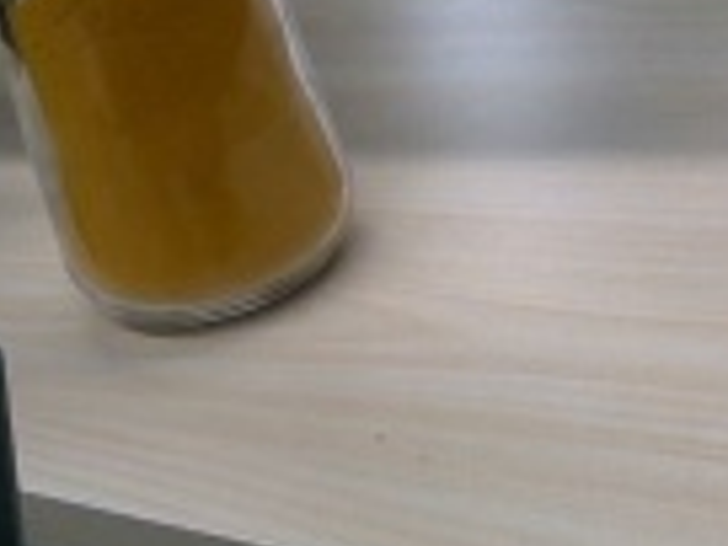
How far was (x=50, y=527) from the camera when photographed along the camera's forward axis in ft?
0.828

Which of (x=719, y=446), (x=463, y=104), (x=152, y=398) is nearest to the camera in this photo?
(x=719, y=446)

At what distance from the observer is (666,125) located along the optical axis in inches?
13.05

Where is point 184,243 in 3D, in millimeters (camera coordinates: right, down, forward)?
(-42, -7, 277)

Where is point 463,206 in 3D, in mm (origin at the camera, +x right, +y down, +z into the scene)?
(27, -18, 318)

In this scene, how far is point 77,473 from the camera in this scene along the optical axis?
0.828ft

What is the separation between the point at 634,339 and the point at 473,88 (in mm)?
170

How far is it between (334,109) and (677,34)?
11.9 cm

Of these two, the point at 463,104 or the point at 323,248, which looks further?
the point at 463,104

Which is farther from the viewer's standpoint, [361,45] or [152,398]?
[361,45]

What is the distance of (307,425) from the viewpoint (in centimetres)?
24.6

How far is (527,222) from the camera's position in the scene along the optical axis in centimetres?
30.0

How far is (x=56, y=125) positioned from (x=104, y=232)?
0.089 ft

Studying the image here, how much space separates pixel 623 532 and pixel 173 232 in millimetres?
132

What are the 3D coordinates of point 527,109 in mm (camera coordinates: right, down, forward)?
(52, -51, 367)

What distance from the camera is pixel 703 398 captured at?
0.723 ft

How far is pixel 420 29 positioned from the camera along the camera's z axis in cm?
46.7

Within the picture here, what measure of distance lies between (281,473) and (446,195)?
11.9 centimetres

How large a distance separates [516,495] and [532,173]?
0.442 feet

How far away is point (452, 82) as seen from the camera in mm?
402

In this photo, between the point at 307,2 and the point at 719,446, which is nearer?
the point at 719,446

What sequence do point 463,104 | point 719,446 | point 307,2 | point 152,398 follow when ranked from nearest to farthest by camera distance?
point 719,446 < point 152,398 < point 463,104 < point 307,2

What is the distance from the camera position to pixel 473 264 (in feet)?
0.945
